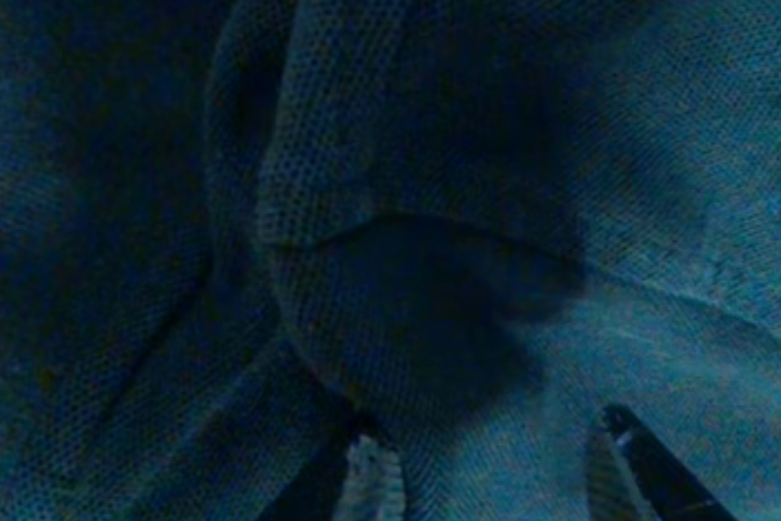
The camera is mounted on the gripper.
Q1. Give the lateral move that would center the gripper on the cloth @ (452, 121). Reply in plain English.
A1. That's 0.005 m left.

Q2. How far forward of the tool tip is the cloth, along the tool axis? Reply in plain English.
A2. 0.023 m along the approach axis.

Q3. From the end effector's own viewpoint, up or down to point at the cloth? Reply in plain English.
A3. Go up to aim at the cloth.

